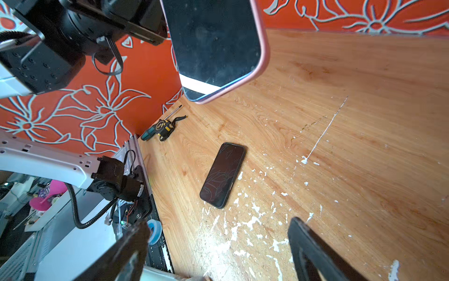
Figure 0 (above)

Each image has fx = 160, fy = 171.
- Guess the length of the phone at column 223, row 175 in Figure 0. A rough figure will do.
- 15 cm
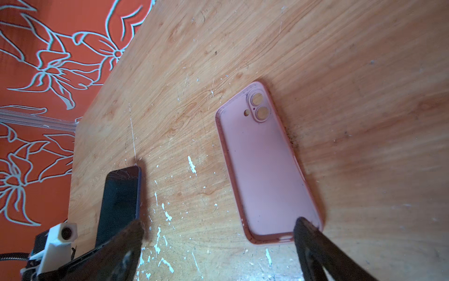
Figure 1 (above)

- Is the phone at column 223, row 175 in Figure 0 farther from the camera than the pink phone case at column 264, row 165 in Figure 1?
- Yes
